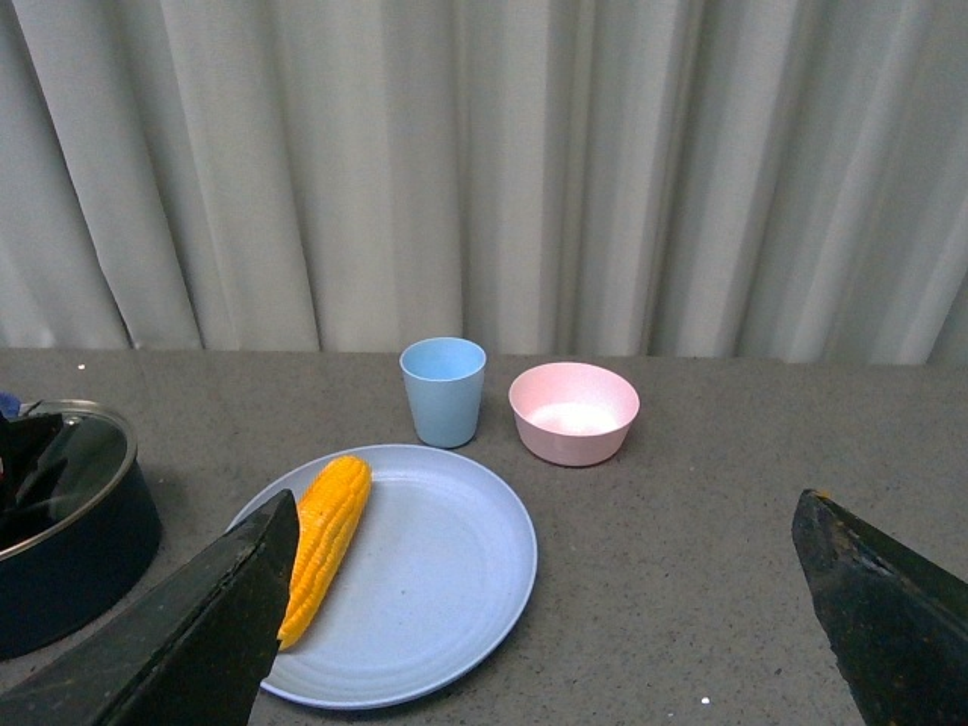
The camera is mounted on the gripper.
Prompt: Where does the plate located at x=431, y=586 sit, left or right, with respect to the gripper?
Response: Should be left.

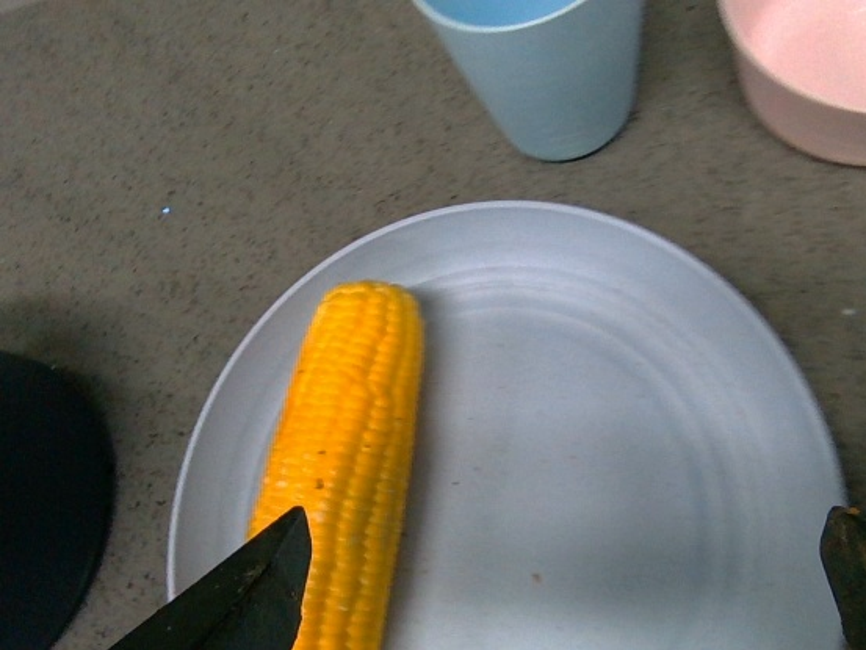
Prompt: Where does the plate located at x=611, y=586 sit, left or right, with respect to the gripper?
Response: Should be right.

